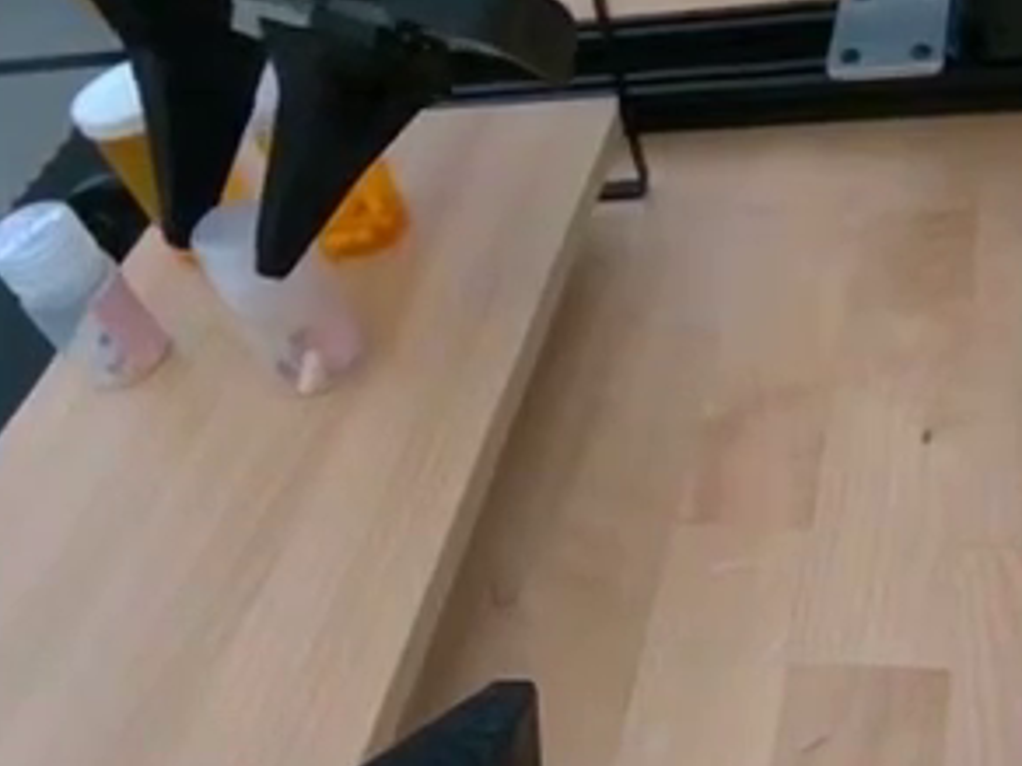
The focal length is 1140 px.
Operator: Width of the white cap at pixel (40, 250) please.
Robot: 3.1cm
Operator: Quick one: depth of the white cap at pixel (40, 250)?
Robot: 37.2cm
